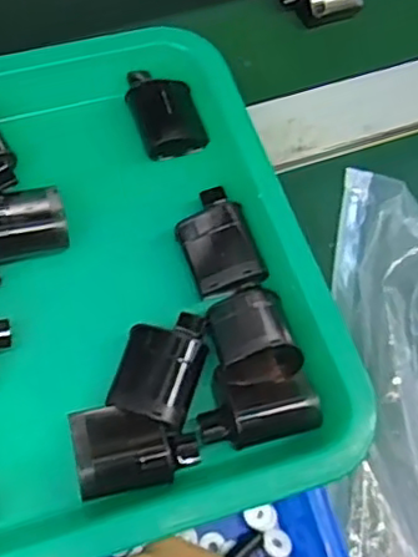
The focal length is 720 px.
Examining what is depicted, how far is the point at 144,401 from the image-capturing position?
0.338 m

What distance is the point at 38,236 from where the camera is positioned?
35.7 centimetres

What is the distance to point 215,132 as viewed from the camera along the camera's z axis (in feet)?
1.326

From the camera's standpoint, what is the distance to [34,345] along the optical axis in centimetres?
36.5

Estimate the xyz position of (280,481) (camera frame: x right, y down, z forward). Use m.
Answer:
(0.031, 0.090, 0.345)

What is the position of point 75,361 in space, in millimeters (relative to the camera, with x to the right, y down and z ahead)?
(-67, 41, 362)

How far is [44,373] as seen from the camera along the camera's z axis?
1.179 feet

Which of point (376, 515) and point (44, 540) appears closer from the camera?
point (44, 540)

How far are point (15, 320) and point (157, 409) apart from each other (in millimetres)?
91

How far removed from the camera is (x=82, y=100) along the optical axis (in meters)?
0.414

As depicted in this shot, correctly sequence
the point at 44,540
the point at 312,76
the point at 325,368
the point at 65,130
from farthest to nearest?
the point at 312,76 → the point at 65,130 → the point at 325,368 → the point at 44,540

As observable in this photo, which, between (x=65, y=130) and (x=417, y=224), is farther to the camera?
(x=65, y=130)

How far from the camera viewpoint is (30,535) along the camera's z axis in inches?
12.68

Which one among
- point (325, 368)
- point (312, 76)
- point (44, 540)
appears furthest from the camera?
point (312, 76)

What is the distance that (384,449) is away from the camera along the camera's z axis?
0.382 metres

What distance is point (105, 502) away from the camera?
1.086ft

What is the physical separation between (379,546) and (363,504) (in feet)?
0.064

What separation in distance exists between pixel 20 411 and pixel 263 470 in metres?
0.117

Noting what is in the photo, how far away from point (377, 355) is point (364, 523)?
83 millimetres

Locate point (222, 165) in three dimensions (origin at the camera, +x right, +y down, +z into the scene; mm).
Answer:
(8, -63, 395)

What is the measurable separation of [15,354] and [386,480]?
7.64 inches

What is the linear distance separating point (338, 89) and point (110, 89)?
28.2cm

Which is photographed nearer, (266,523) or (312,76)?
(266,523)
